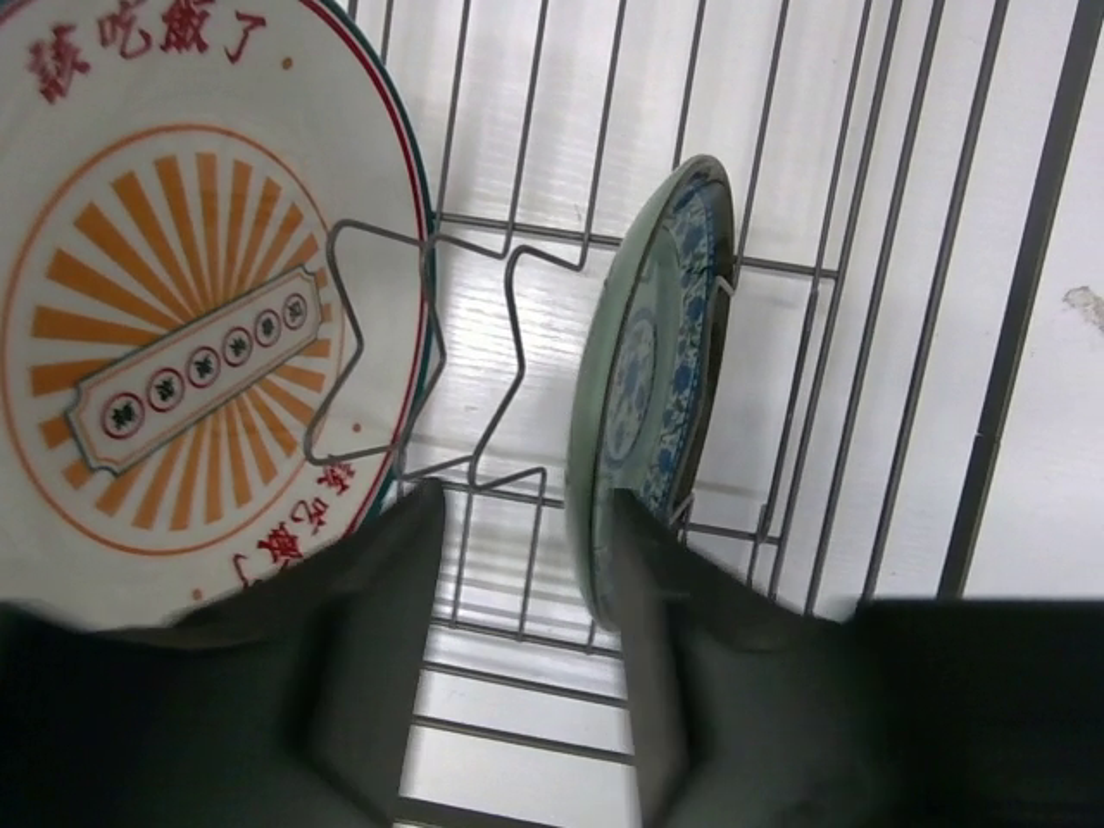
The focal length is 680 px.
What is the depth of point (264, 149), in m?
0.199
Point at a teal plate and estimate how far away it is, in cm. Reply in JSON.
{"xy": [649, 370], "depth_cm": 22.0}
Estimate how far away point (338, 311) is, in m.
0.250
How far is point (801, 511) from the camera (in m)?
0.298
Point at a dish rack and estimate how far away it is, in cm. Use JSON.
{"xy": [890, 52], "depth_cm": 27.0}
